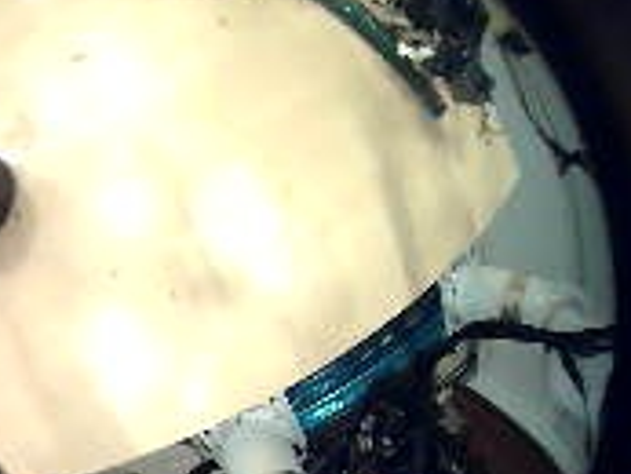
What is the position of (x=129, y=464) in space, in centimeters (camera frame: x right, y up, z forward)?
(-72.3, -109.8, 80.4)

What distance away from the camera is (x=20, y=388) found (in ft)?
0.507

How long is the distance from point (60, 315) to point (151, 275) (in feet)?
0.396

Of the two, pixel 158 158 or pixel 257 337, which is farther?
pixel 257 337

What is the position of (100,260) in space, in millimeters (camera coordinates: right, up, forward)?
(-215, -15, 226)

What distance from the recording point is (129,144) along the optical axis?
9.93 inches

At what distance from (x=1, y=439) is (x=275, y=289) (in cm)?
44.7

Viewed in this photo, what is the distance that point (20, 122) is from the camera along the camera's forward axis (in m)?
0.189

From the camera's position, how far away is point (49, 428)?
0.553 ft

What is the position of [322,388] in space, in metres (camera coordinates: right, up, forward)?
(0.031, -0.223, 0.419)

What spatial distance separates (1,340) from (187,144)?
13.17 inches

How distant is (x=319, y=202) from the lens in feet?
1.155

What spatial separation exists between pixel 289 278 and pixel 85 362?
0.860 ft

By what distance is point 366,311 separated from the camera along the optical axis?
1.255ft

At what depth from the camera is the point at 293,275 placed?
33.2cm

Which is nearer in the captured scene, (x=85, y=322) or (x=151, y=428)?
(x=85, y=322)

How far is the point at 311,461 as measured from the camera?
17.79 inches

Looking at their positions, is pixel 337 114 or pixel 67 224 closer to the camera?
pixel 67 224

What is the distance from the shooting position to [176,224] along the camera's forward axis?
271 mm

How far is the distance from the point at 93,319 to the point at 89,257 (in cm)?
7.3

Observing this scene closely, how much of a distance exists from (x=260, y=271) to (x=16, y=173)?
0.309 metres
